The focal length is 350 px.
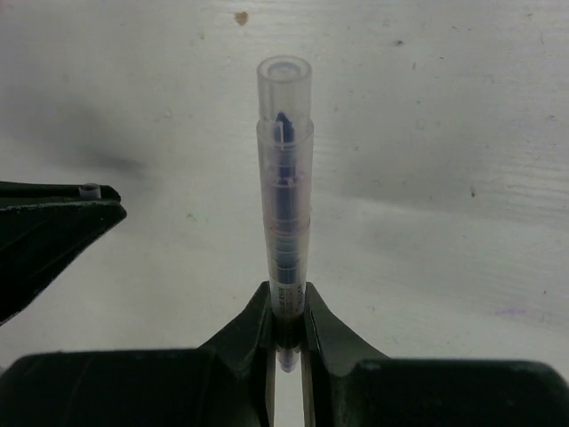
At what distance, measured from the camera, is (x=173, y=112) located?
196 mm

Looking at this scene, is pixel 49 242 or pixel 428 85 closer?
pixel 428 85

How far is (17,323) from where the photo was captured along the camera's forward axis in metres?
0.430

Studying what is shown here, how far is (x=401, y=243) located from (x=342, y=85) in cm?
8.5

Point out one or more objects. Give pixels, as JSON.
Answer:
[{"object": "pen", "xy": [284, 178]}]

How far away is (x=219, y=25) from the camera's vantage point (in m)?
0.163

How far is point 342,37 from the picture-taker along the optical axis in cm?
14.7

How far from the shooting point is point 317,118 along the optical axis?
0.167 metres

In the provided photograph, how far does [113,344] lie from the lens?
1.191ft

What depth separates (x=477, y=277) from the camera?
0.586ft

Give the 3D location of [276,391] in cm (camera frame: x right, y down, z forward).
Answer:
(-1.3, 14.8, 29.7)

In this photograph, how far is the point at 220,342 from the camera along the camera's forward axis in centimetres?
8.4

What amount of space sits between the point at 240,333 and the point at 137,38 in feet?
0.553

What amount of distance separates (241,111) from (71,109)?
0.124m

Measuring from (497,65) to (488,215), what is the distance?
0.066 meters

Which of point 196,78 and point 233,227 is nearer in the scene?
point 196,78

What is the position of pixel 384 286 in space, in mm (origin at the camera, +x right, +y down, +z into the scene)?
(54, 39, 203)

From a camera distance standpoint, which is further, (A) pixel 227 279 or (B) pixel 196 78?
(A) pixel 227 279
